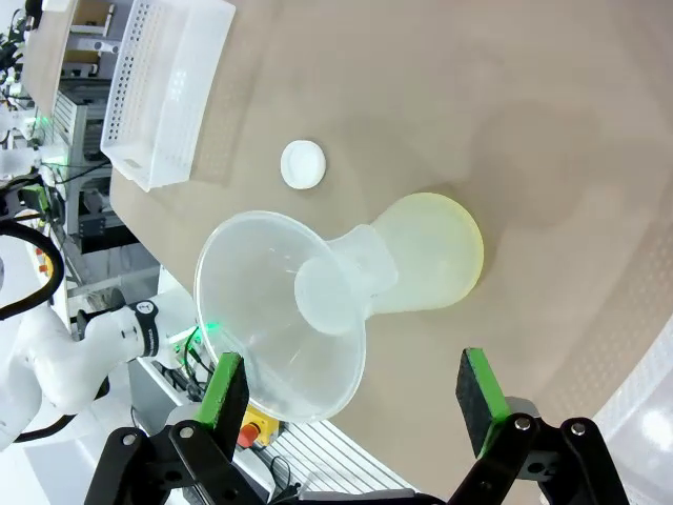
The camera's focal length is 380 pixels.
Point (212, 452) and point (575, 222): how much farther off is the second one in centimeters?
17.8 centimeters
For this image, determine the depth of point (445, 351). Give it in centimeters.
35.6 centimeters
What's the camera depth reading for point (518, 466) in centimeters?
8.1 centimeters
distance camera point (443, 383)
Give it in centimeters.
36.2 centimeters
